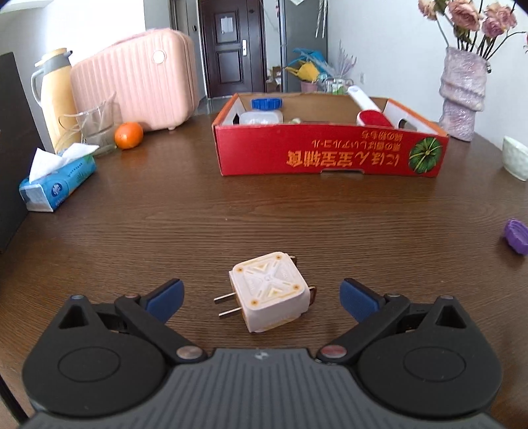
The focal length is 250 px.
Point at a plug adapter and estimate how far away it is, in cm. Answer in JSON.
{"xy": [271, 294], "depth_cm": 14.5}
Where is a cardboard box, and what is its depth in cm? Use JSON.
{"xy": [330, 158], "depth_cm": 30.1}
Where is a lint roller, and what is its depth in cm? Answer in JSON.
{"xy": [373, 115], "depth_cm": 36.0}
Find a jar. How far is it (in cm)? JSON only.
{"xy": [261, 115], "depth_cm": 36.9}
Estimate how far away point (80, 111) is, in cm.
44.0
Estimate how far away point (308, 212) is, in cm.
25.8
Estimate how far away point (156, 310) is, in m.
0.10
